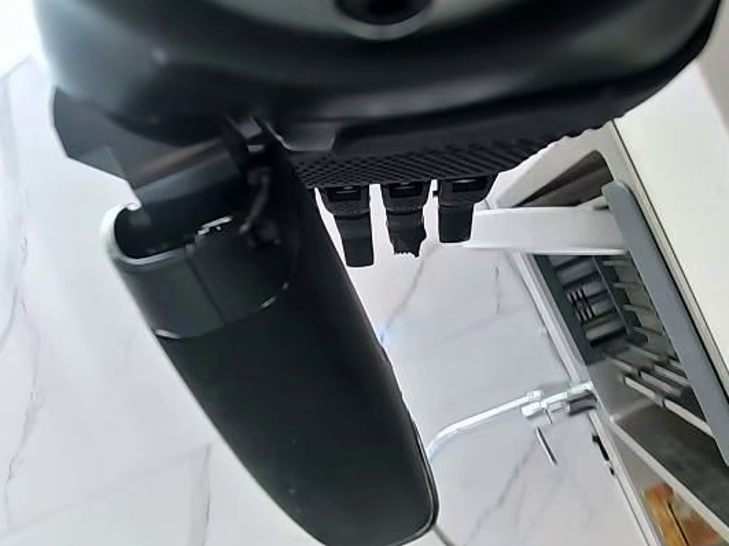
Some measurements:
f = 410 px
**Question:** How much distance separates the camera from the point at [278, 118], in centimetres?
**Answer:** That's 5.2 cm.

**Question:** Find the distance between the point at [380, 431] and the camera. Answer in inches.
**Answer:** 2.7 in, roughly.

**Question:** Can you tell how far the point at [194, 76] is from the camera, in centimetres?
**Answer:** Roughly 4.5 cm.

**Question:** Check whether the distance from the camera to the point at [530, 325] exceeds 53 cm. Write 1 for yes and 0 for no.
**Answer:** 1

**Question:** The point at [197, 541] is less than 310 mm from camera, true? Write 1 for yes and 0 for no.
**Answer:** 0

